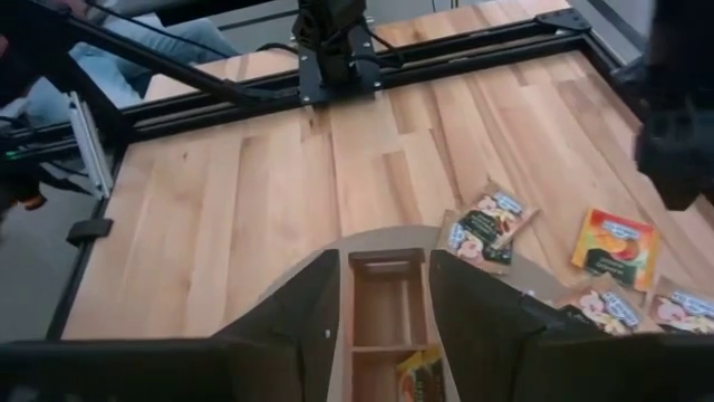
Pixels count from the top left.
- the tray at [385, 307] vertical alignment error from the gripper axis, hand camera (cm; count up as positive): -16.7
- the yellow packet at [418, 373] sideways correction (cm; positive means left): -4.0
- up/down move to align with the yellow packet at [418, 373] (tool frame) (cm; positive means up): -16.8
